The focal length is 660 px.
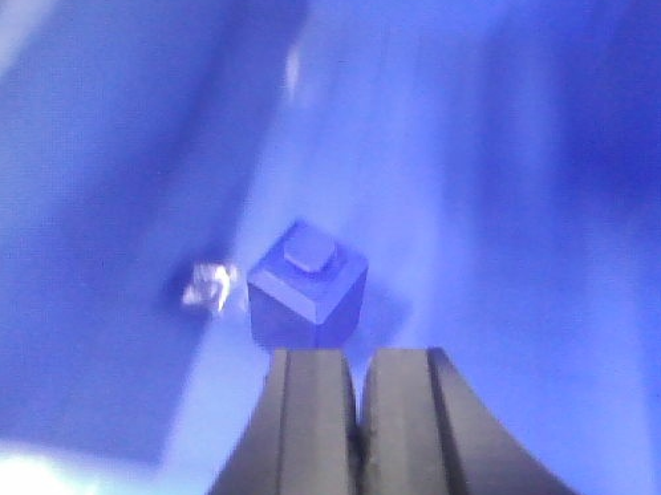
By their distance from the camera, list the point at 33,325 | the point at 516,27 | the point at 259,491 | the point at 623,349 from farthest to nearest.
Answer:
the point at 516,27
the point at 623,349
the point at 33,325
the point at 259,491

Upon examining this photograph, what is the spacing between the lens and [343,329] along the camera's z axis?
355 millimetres

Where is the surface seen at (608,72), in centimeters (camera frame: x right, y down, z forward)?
(22.9, -14.4, 52.7)

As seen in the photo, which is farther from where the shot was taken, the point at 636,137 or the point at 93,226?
the point at 636,137

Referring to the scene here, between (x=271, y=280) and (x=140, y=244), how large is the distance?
131mm

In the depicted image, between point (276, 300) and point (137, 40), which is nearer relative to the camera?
point (276, 300)

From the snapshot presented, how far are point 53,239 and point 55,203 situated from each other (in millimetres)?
17

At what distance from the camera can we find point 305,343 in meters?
0.327

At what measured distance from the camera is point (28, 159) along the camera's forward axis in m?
0.286

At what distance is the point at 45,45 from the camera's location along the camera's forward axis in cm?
28.5

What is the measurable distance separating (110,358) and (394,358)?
291mm

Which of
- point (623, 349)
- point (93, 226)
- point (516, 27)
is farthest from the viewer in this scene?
point (516, 27)

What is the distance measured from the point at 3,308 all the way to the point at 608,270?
341mm

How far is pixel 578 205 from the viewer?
17.70 inches

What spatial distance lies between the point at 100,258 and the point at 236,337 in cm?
8.6

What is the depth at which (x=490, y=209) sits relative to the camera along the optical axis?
1.459 feet

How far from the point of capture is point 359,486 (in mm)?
82

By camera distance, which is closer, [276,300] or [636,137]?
[276,300]

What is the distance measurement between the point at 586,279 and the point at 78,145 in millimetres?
305

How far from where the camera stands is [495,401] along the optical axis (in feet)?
1.189

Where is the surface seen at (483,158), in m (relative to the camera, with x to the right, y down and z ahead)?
(0.112, -0.065, 0.474)

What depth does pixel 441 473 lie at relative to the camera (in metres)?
0.085

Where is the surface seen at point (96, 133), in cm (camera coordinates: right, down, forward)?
(-11.9, -5.8, 33.8)
